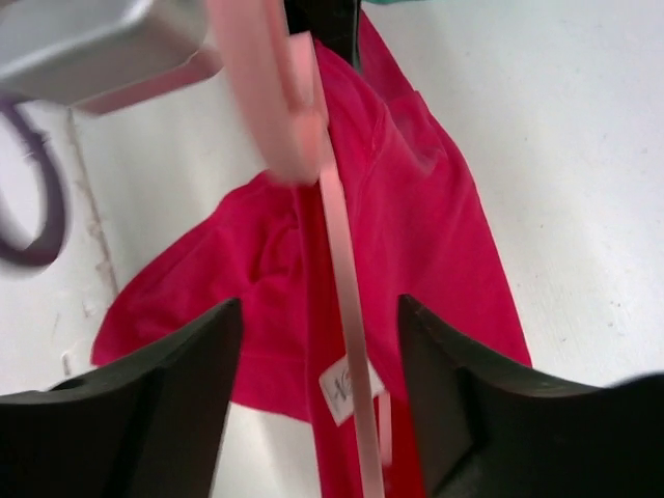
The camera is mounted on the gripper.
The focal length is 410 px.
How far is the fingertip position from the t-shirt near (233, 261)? approximately 0.208 m
